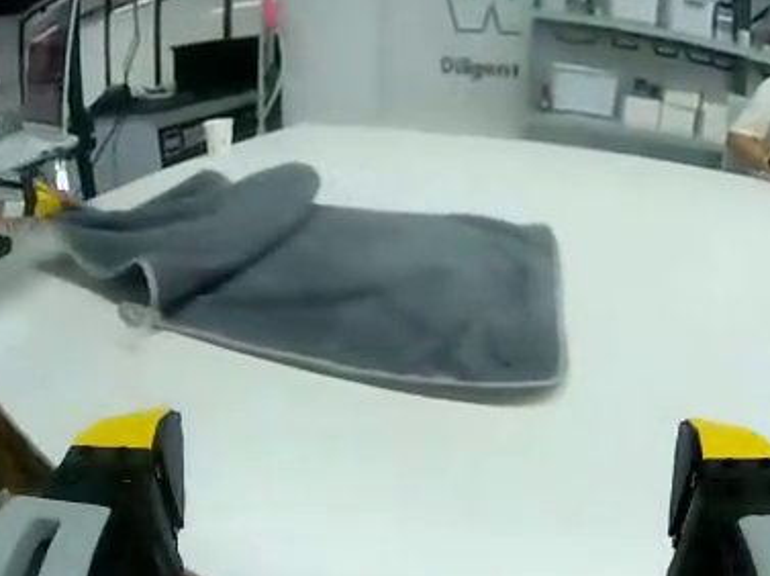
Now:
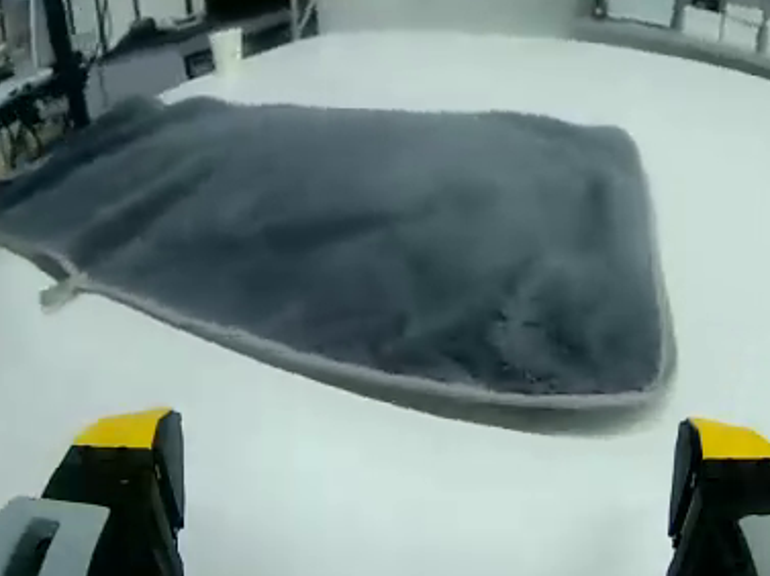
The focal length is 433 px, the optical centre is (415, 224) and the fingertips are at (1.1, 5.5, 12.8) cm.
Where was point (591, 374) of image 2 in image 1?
[516, 374]
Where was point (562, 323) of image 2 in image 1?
[498, 347]
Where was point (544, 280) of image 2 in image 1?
[487, 325]
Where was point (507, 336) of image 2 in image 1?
[464, 354]
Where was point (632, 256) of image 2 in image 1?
[543, 310]
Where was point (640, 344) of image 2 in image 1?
[546, 358]
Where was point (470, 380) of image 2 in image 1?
[443, 376]
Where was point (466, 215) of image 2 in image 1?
[435, 287]
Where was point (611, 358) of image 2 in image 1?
[529, 366]
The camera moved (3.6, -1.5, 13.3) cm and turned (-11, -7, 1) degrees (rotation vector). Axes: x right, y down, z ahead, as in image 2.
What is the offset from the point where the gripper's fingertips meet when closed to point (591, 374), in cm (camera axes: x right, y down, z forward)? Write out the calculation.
In image 1: (516, 374)
Lens distortion: large, but it has little effect on this depth
With the camera's turn undone = (516, 374) rotated by (11, 7, -1) degrees = (570, 287)
Disparity in y = 287 − 374 = -87 px
Pixels from centre = 287 − 224 = 63 px
Depth = (focal length × move down − pixels from centre × move ahead) / disparity = (433 × (-1.5) − 63 × 13.3) / (-87) = (-649.5 − 837.9) / (-87) = -1487.4 / (-87) = 17.1 cm
Right of the camera ≈ 7.7 cm
Down from the camera ≈ 6.6 cm
From the fingertips = (right, down, depth) − fingertips = (7.7, 6.6, 17.1) − (1.1, 5.5, 12.8) = (6.6, 1.1, 4.3) cm
Between the fingers? no
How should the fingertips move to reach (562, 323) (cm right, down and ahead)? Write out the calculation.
In image 1: (498, 347)
Lens distortion: small
With the camera's turn undone = (498, 347) rotated by (11, 7, -1) degrees = (552, 261)
Disparity in y = 261 − 323 = -62 px
Pixels from centre = 261 − 224 = 37 px
Depth = (focal length × move down − pixels from centre × move ahead) / disparity = (433 × (-1.5) − 37 × 13.3) / (-62) = (-649.5 − 492.1) / (-62) = -1141.6 / (-62) = 18.4 cm
Right of the camera ≈ 6.6 cm
Down from the camera ≈ 4.5 cm
From the fingertips = (right, down, depth) − fingertips = (6.6, 4.5, 18.4) − (1.1, 5.5, 12.8) = (5.5, -1.0, 5.6) cm
Between the fingers? no
